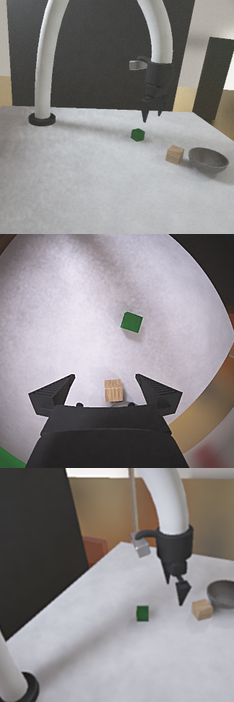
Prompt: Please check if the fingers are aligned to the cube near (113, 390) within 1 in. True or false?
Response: False.

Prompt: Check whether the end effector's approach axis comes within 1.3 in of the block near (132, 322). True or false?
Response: False.

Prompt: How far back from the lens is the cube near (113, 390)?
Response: Roughly 8.5 in from the viewpoint.

